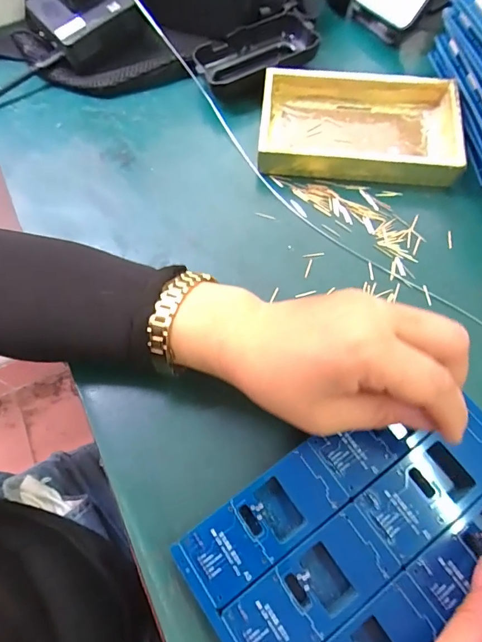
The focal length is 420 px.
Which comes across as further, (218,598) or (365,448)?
(365,448)

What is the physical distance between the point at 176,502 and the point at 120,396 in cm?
7.6

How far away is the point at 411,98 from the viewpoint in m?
0.356

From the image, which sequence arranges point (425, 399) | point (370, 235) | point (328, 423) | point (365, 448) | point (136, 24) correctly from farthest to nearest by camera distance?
point (136, 24), point (370, 235), point (365, 448), point (328, 423), point (425, 399)

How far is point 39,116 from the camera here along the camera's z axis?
38.1 cm

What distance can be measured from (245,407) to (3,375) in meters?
0.983

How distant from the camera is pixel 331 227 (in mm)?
323

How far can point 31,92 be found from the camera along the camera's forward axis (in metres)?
0.387

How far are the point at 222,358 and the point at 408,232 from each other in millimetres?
191

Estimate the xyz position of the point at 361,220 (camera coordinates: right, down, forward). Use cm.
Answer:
(9.3, -7.8, 32.5)

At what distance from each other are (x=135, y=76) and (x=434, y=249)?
0.300m

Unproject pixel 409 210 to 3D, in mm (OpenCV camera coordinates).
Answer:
(131, -86, 327)

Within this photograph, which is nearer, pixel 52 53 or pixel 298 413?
pixel 298 413

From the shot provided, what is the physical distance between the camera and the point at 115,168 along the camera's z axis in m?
0.352

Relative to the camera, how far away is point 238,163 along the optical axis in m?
0.348

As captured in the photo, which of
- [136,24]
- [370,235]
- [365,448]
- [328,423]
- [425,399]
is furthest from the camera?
[136,24]

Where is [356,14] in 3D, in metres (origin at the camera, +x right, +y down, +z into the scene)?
(0.110, -0.294, 0.403)

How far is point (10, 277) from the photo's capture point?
0.863 ft

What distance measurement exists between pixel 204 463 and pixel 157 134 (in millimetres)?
276

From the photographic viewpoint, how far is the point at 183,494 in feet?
0.837

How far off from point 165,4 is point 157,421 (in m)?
0.375

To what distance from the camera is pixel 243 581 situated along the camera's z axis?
217 millimetres

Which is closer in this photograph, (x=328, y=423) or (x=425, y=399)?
(x=425, y=399)
